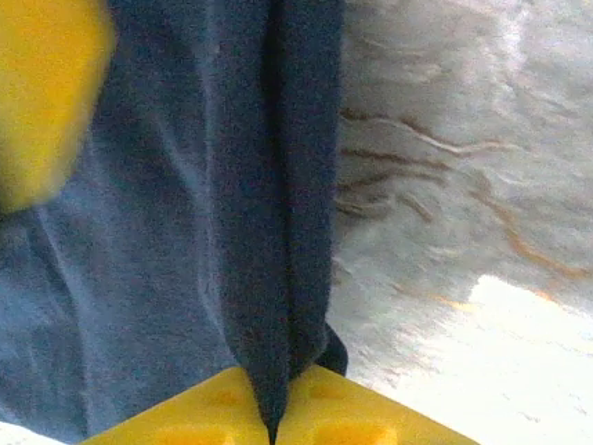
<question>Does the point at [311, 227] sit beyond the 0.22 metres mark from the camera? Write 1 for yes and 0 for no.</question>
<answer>0</answer>
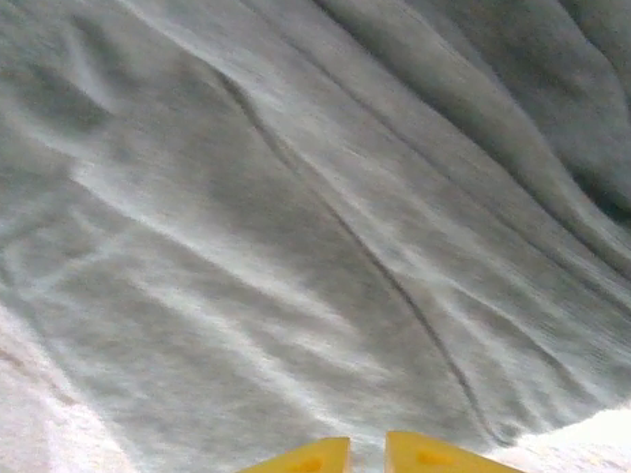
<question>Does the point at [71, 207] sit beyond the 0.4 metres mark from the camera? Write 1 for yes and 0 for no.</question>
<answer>0</answer>
